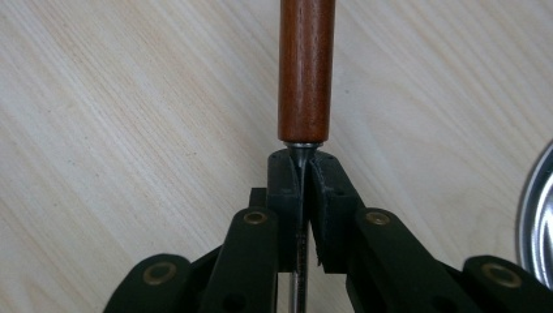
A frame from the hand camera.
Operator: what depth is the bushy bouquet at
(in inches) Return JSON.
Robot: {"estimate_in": null}
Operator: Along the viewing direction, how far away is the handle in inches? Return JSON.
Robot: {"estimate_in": 3.3}
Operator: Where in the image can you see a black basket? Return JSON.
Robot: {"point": null}
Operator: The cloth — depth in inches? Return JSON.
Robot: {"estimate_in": null}
